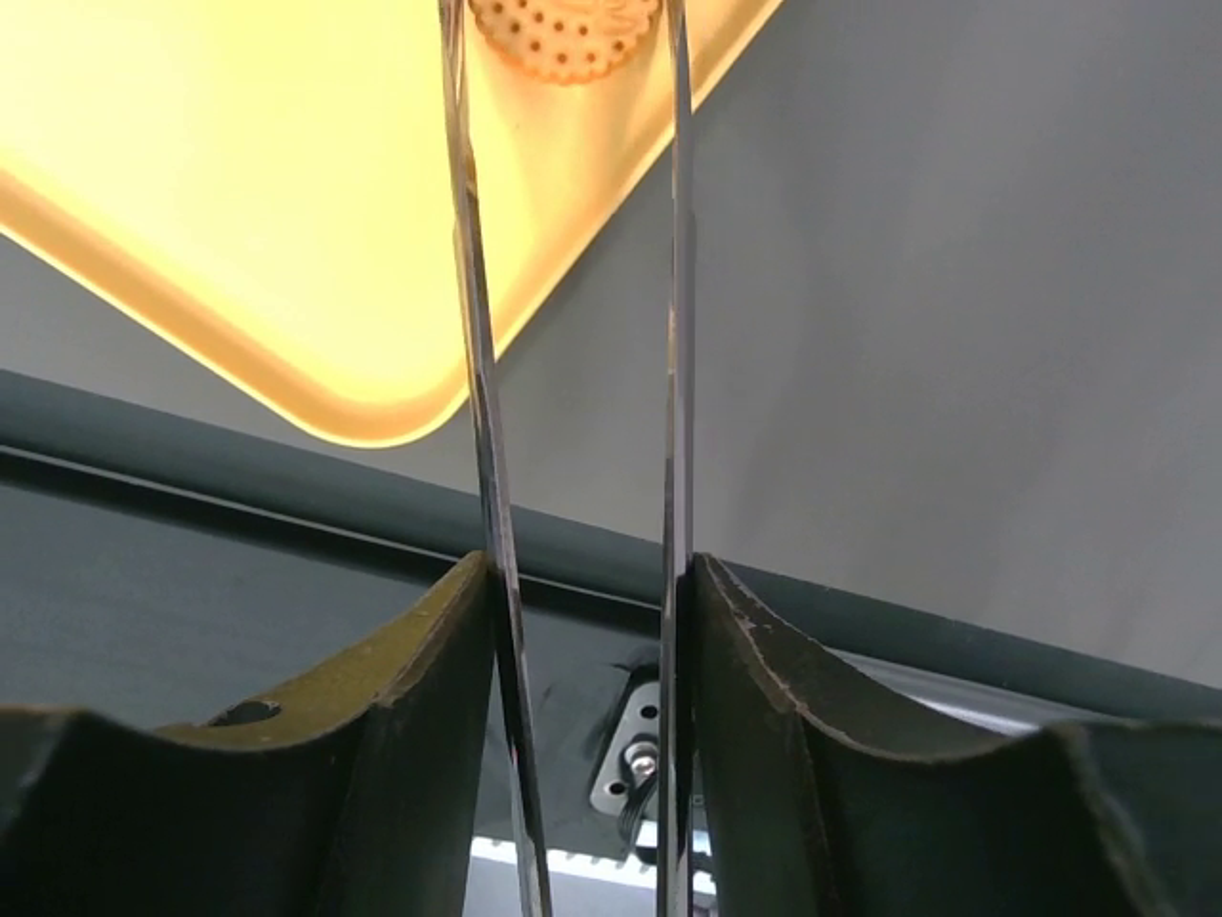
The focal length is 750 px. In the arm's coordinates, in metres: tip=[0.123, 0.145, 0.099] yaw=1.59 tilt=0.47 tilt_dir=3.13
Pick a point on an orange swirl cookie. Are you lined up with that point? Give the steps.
Orange swirl cookie: at (566, 42)
Going straight down, the gripper lands at: (590, 413)
Offset right in the picture ≈ -0.006 m
Offset up in the picture ≈ 0.100 m
Picture right, in the arm's axes = (cos(yaw), sin(yaw)) = (cos(1.59), sin(1.59)) = (-0.019, 1.000)
Picture up, in the arm's axes = (-sin(yaw), cos(yaw)) = (-1.000, -0.019)
Move = offset right * picture right + offset up * picture up = -0.006 * (-0.019, 1.000) + 0.100 * (-1.000, -0.019) = (-0.100, -0.008) m
Goal = tip + move = (0.123, 0.145) + (-0.100, -0.008) = (0.023, 0.137) m
Length of the move = sqrt((-0.100)^2 + (-0.008)^2) = 0.100 m
Lined up (within 0.02 m)? 0.100 >= 0.02, so no
